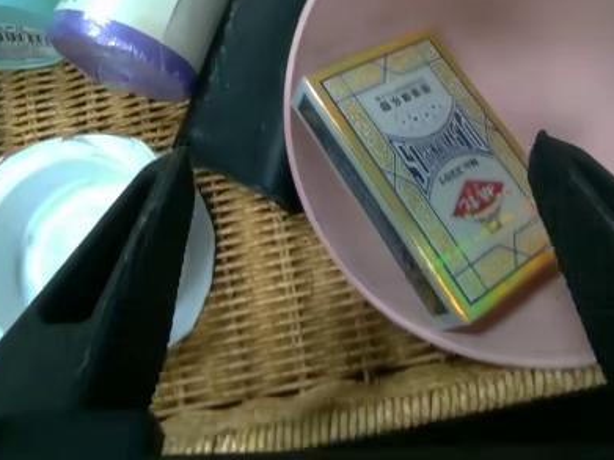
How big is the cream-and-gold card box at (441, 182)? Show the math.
Real size ~ 9.3 cm
Edge pixels: (359, 57), (514, 291)
Size in the image = sqrt((514 - 359)**2 + (291 - 57)**2) = 281 px
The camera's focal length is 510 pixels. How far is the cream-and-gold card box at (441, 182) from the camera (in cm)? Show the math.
Distance from the camera = focal length * real size / size in the image = 510 * 9.3 / 281 = 16.9 cm
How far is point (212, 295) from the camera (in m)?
0.227
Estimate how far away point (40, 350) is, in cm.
7.6
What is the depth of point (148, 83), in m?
0.216
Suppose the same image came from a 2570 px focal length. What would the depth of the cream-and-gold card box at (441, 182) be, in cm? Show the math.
Distance from the camera = focal length * real size / size in the image = 2570 * 9.3 / 281 = 85.1 cm
